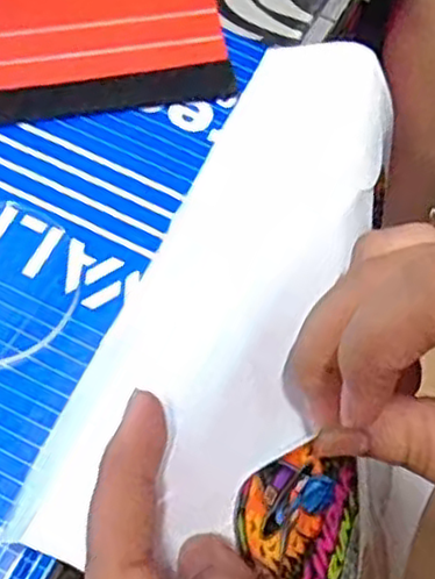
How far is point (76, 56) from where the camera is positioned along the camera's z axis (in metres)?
0.33

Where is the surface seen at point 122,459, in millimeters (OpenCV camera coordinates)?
(-22, 40, 190)

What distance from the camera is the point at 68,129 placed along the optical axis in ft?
1.05

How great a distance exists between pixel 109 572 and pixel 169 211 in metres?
0.16

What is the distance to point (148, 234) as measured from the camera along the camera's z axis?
0.995 ft

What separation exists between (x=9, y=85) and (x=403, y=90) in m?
0.42

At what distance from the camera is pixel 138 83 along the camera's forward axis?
32.8 centimetres

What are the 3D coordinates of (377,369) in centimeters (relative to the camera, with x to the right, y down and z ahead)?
(3.6, 1.8, 17.9)

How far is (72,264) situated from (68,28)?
11.1 cm

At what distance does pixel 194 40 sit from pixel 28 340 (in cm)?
14.5

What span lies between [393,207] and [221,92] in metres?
0.44

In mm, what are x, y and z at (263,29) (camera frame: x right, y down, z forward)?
(22, -126, 379)

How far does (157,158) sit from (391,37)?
39.1 centimetres

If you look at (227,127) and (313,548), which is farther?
(227,127)

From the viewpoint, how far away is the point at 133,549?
0.582ft

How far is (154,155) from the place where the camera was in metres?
0.32

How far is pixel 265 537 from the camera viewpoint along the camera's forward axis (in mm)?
202

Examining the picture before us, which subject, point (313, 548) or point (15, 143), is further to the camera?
point (15, 143)

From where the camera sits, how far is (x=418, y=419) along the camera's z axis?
209mm

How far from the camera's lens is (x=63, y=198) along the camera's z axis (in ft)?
1.01
